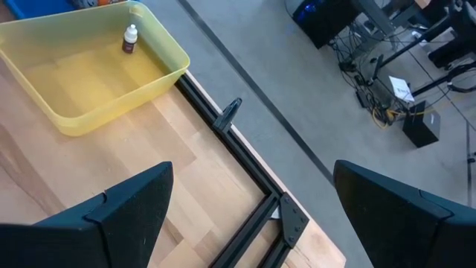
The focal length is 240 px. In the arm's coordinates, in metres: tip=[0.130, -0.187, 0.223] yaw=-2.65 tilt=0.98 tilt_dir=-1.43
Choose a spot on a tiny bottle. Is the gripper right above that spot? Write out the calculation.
Tiny bottle: at (130, 39)
Going straight down, the gripper lands at: (156, 235)
Gap right in the picture ≈ -0.090 m
Gap up in the picture ≈ 0.254 m
Picture right, in the arm's axes = (cos(yaw), sin(yaw)) = (cos(-2.65), sin(-2.65)) = (-0.882, -0.472)
Picture up, in the arm's axes = (-sin(yaw), cos(yaw)) = (0.472, -0.882)
Move = gap right * picture right + gap up * picture up = -0.090 * (-0.882, -0.472) + 0.254 * (0.472, -0.882) = (0.199, -0.182) m
Target = tip + move = (0.130, -0.187) + (0.199, -0.182) = (0.329, -0.369) m
Length of the move = sqrt(0.199^2 + (-0.182)^2) = 0.270 m
Lined up (within 0.02 m)? 0.270 >= 0.02, so no
